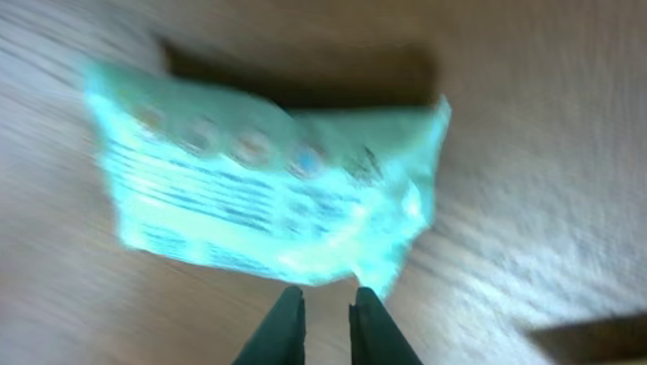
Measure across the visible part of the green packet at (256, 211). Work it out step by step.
Actual size ≈ 6.2 cm
Edge pixels: (250, 274), (267, 102)
Size in the image = √((267 - 250)² + (274 - 102)²) = 173 px
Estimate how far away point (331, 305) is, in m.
0.193
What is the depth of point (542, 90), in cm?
12.9
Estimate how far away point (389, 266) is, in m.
0.151
